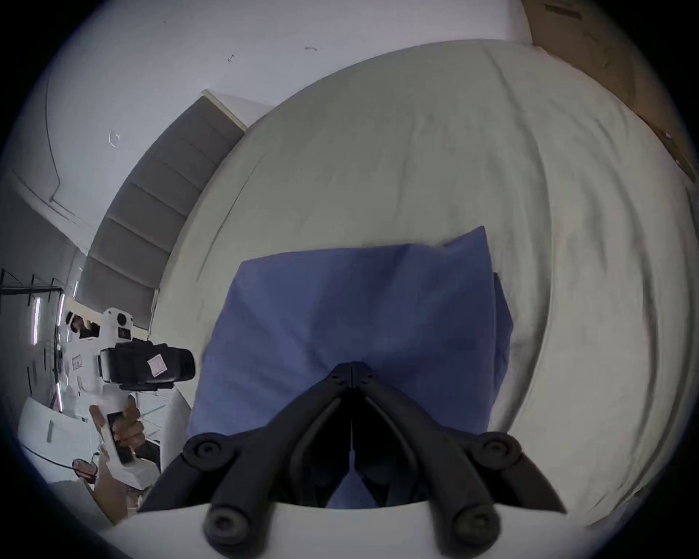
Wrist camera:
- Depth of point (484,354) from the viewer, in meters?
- Depth: 0.091 meters.
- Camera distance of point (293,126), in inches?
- I'd say 15.6 inches.
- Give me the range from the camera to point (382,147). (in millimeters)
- 200 millimeters or so.
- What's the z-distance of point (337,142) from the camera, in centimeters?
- I'd say 25.2 centimeters.
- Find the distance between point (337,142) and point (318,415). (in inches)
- Close to 12.1 inches.
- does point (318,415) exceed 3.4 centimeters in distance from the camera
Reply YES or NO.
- YES.
